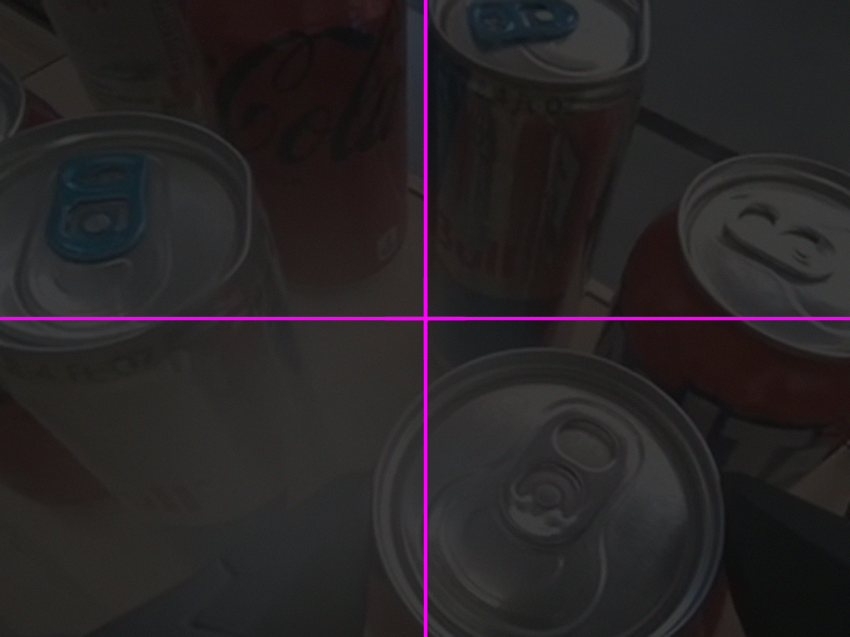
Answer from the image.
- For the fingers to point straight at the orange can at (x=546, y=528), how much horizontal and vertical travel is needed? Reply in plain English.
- Roughly 0.3 centimetres left and 0.0 centimetres down.
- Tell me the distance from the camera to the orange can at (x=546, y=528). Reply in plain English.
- That's 10.2 centimetres.
